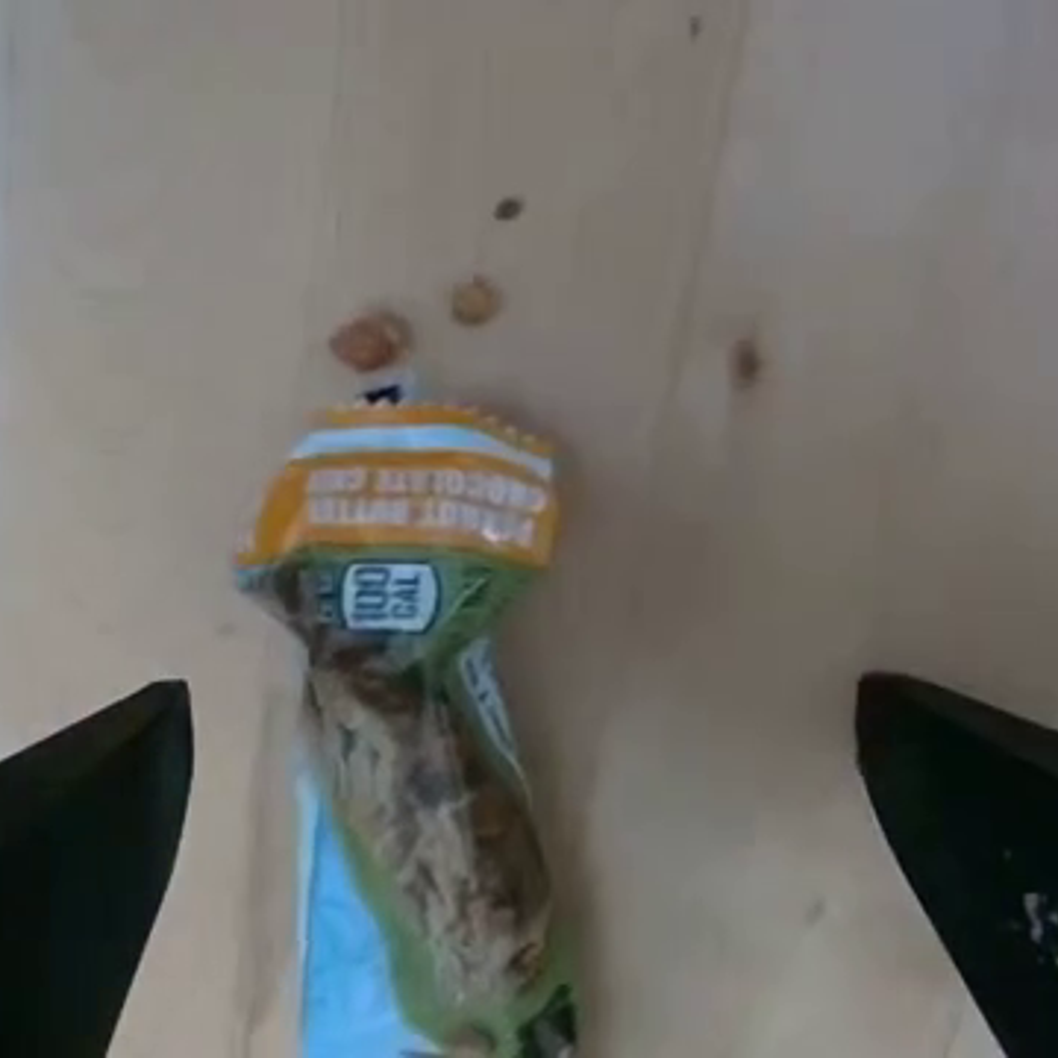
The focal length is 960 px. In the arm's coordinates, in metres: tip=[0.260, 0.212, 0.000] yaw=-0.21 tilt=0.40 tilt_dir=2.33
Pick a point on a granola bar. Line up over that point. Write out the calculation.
Granola bar: pixel (412, 733)
Where the gripper would land: (524, 702)
Gap right in the picture ≈ -0.011 m
Gap up in the picture ≈ -0.002 m
Picture right, in the arm's axes = (cos(yaw), sin(yaw)) = (cos(-0.21), sin(-0.21)) = (0.978, -0.208)
Picture up, in the arm's axes = (-sin(yaw), cos(yaw)) = (0.208, 0.978)
Move = gap right · picture right + gap up · picture up = -0.011 · (0.978, -0.208) + (-0.002) · (0.208, 0.978) = (-0.011, 0.000) m
New position = tip + move = (0.260, 0.212) + (-0.011, 0.000) = (0.249, 0.212) m
Length of the move = √((-0.011)² + 0.000²) = 0.011 m
Lined up to begin with (within 0.02 m)? 0.011 < 0.02, so yes
